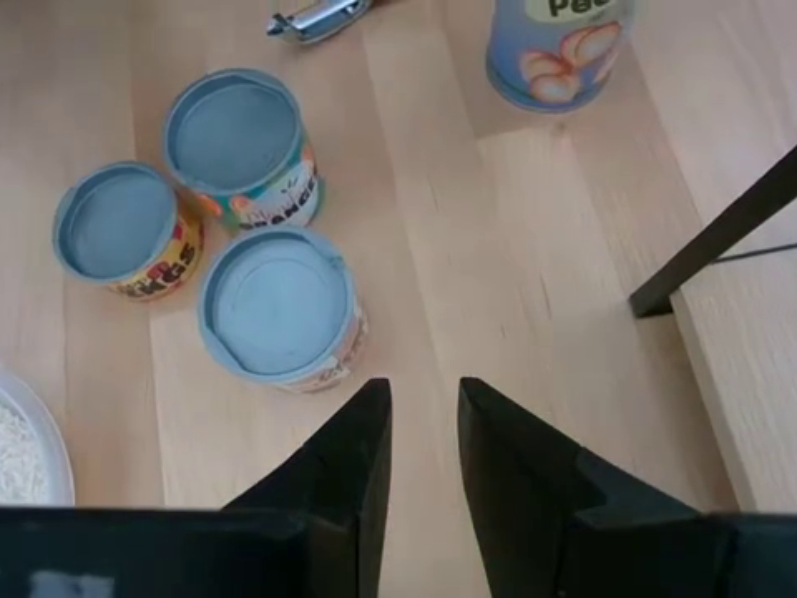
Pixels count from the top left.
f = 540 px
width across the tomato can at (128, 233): 2.4 inches
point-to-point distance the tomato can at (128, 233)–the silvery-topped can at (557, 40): 8.7 inches
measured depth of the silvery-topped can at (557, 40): 9.3 inches
